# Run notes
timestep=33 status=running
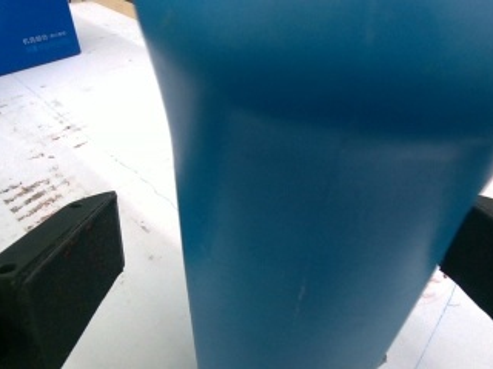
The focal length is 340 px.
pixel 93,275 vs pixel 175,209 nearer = pixel 93,275
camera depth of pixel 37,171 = 0.247 metres
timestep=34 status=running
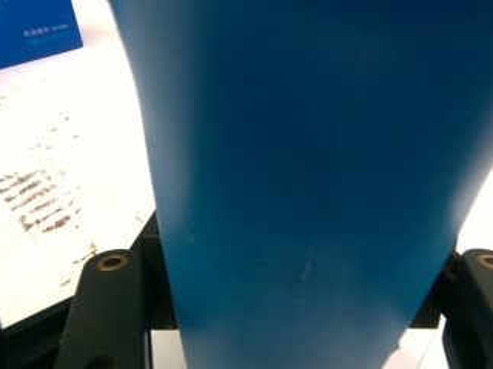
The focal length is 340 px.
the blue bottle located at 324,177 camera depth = 0.046 metres
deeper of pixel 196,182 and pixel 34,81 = pixel 34,81
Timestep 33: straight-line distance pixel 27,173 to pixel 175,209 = 0.119 metres
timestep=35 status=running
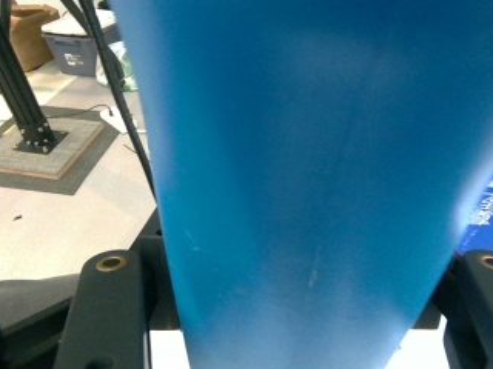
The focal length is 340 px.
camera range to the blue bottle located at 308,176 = 0.046 metres
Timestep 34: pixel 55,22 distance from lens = 0.375 metres
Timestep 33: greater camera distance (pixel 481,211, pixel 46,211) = pixel 46,211
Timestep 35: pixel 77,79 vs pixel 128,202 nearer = pixel 128,202
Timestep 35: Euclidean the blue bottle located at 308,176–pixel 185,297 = 0.042 metres
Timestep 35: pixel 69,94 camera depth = 2.265 metres
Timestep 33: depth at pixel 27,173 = 0.246 metres
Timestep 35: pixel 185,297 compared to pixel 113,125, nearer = pixel 185,297
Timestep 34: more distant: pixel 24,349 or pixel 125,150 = pixel 125,150
